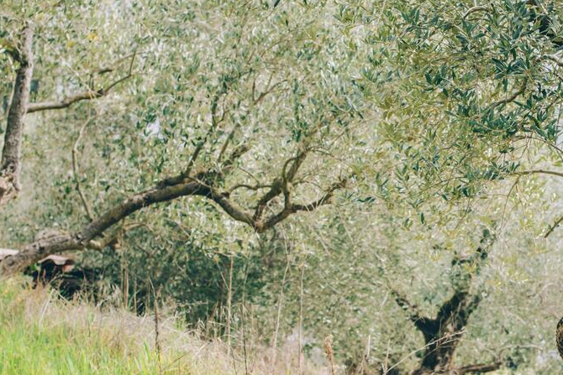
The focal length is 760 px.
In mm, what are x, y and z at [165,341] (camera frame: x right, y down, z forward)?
(-1360, 1845, 9428)

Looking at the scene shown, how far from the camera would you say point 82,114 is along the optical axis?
2108 cm

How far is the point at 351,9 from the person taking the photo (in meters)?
7.64

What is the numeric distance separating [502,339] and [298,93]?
10977mm

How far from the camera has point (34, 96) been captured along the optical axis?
17662mm

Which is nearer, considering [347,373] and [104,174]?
[347,373]

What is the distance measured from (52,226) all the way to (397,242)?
10636mm

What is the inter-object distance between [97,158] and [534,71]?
1643cm

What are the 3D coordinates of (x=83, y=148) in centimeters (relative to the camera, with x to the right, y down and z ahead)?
(-506, -98, 2123)

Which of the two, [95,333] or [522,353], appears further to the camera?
[522,353]

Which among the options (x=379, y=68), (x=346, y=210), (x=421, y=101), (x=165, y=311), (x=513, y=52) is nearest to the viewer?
(x=513, y=52)

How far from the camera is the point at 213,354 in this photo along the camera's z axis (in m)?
9.28

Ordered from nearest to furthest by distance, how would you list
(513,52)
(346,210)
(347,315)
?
(513,52) < (346,210) < (347,315)

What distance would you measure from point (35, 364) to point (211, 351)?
6.26 ft

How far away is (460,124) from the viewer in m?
6.63

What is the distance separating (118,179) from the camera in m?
16.3

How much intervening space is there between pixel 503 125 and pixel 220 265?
1233 cm

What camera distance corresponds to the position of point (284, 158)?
13.2 m

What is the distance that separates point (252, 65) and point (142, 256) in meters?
9.11

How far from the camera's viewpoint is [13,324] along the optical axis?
1030 centimetres

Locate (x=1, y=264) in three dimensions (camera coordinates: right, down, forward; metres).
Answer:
(-4.91, 1.40, 14.63)

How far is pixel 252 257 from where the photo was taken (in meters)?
17.4

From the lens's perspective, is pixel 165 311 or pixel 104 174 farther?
pixel 104 174
